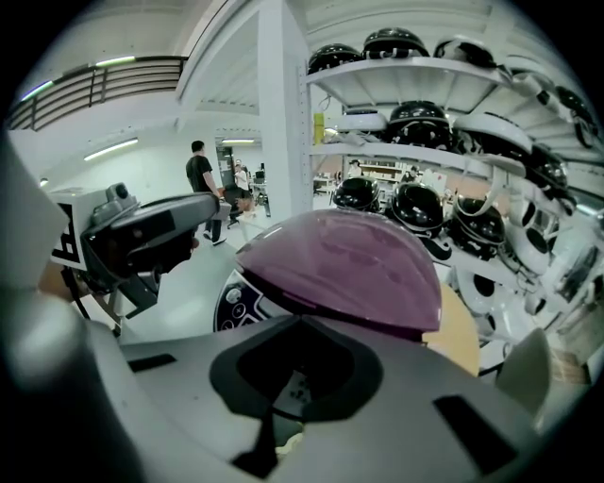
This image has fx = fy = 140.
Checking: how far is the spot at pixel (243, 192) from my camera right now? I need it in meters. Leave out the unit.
3.61
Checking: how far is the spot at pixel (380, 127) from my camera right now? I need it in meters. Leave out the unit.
0.51
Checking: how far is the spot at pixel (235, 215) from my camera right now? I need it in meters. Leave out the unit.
3.36
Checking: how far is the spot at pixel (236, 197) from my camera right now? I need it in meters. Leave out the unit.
3.42
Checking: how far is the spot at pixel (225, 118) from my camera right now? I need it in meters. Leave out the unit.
2.58
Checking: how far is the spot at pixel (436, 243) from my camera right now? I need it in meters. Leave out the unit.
0.48
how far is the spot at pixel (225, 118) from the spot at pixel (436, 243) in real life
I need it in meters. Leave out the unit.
4.47
